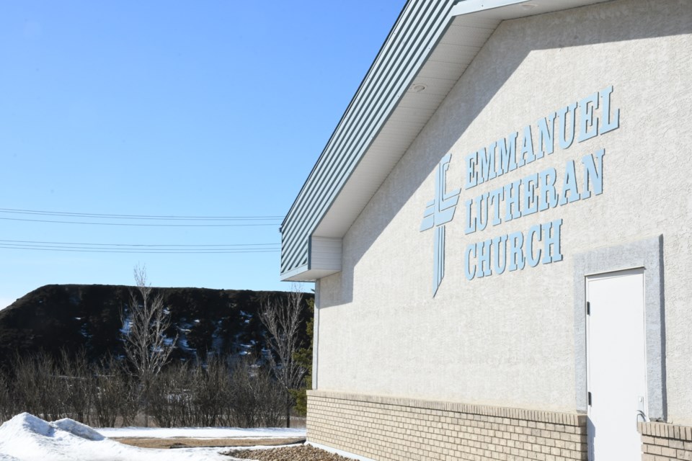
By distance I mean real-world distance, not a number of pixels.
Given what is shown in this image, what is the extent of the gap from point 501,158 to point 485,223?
3.37 feet

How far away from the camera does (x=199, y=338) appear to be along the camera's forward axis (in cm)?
4888

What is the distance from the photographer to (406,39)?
12898 millimetres

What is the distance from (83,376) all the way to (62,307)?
19.7m

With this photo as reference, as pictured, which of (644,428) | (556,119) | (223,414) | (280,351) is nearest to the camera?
(644,428)

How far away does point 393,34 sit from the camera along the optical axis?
13.5 meters

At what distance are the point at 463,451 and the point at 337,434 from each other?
589 cm

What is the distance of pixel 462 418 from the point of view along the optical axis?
1127 centimetres

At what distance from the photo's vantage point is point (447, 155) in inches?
503

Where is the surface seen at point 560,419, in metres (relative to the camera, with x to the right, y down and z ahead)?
(2.53, 2.23, 8.92)

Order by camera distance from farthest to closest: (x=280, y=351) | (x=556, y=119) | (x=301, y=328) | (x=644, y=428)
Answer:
(x=301, y=328)
(x=280, y=351)
(x=556, y=119)
(x=644, y=428)

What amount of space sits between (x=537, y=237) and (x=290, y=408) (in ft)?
82.1

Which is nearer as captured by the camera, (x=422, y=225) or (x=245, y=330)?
(x=422, y=225)

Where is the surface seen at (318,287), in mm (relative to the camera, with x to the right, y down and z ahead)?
(-711, 1506, 19859)

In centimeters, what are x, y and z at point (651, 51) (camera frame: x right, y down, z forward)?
(330, -193, 816)

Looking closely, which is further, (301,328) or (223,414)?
(301,328)

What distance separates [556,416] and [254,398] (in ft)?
73.2

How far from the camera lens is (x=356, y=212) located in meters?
17.0

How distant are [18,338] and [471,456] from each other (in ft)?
134

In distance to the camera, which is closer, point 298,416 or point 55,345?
point 298,416

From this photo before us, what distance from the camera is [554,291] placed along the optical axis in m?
9.55

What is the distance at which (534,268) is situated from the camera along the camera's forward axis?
1002 centimetres

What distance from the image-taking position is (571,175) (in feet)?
30.7
